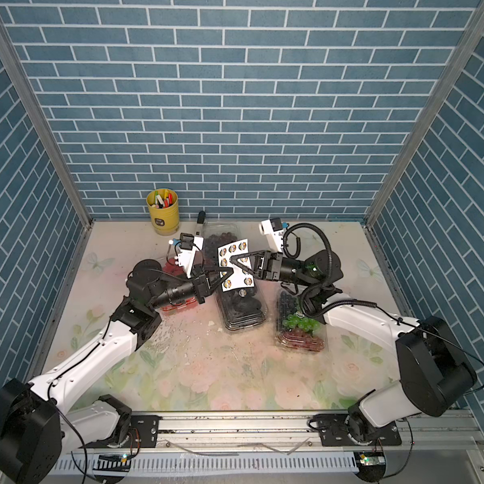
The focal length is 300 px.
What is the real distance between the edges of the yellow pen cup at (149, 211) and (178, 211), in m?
0.106
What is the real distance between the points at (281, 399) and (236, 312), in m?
0.259
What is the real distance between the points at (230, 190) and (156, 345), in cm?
62.6
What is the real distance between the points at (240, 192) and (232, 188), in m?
0.035
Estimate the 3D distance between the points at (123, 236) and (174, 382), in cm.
60.8
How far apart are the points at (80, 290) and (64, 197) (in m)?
0.364
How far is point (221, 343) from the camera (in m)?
0.906
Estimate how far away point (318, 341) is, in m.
0.859
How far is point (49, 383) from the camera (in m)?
0.435
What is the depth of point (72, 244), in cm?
117.3
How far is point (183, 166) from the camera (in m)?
1.074
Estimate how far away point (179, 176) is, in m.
1.108
